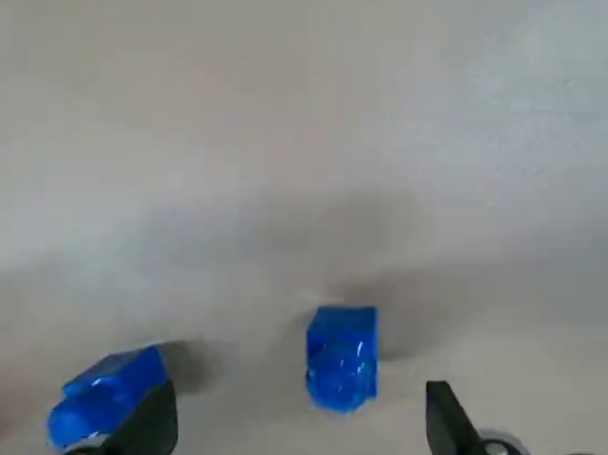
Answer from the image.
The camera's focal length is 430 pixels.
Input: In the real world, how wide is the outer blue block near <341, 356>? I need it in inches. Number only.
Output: 1.3
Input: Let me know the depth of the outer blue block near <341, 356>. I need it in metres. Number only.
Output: 0.179
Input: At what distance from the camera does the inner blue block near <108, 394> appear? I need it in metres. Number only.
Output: 0.200
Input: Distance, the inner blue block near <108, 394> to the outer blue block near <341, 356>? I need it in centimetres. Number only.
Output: 11.5
